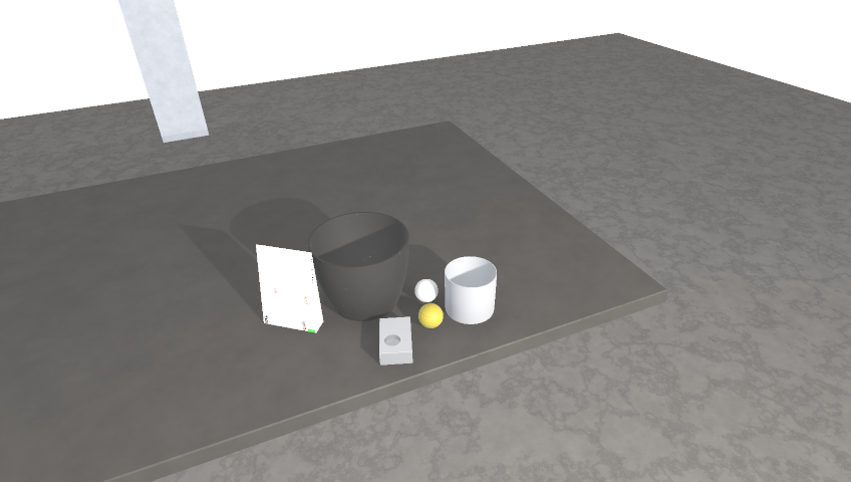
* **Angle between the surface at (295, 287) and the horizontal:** 79 degrees
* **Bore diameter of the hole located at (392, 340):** 2.4 cm
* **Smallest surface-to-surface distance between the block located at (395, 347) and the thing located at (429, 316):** 1.3 cm
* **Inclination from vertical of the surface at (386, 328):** 90 degrees
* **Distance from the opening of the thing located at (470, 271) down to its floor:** 7.4 cm
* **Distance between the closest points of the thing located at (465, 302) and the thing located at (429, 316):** 1.6 cm
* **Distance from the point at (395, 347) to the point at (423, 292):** 12.9 cm
